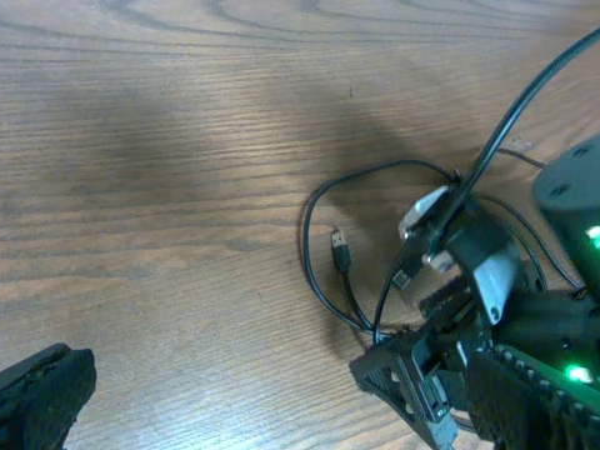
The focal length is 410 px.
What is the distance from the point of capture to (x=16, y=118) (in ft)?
0.975

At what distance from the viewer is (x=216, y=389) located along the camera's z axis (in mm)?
289

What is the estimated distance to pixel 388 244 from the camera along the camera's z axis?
1.243ft

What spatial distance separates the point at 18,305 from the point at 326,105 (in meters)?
0.309

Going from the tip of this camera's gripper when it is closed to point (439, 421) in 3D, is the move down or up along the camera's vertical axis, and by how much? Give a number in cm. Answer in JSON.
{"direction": "down", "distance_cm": 7.3}

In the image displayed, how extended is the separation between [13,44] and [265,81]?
210 mm

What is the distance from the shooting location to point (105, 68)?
0.334 meters

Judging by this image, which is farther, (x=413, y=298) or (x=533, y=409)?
(x=413, y=298)

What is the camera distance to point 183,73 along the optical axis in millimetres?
359

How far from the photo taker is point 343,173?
1.265ft

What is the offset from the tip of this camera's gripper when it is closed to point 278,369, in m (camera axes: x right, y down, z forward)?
(-0.012, 0.076, 0.214)

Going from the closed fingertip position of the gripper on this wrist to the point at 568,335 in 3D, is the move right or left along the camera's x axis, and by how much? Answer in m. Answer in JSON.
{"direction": "right", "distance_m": 0.133}

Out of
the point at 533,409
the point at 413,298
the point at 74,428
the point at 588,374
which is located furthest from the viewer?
the point at 413,298

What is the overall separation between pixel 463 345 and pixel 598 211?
0.098 m

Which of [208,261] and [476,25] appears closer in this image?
[208,261]

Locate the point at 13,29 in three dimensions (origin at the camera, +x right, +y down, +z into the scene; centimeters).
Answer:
(-23.3, -15.9, 31.7)

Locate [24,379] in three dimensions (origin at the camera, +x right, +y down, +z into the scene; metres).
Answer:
(-0.050, 0.028, 0.071)

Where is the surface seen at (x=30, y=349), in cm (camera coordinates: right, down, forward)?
(-17.6, 8.1, 25.6)

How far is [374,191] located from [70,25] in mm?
305

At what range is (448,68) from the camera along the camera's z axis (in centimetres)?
48.5

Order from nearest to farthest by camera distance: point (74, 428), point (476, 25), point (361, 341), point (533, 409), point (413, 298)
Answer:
1. point (533, 409)
2. point (74, 428)
3. point (361, 341)
4. point (413, 298)
5. point (476, 25)

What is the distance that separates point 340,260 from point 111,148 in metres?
0.208

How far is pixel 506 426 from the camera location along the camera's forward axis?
84 millimetres

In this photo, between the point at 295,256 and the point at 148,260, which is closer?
the point at 148,260

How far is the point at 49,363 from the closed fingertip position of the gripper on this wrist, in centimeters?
4.9

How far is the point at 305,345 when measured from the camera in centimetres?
32.2

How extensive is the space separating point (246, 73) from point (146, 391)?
0.286 meters
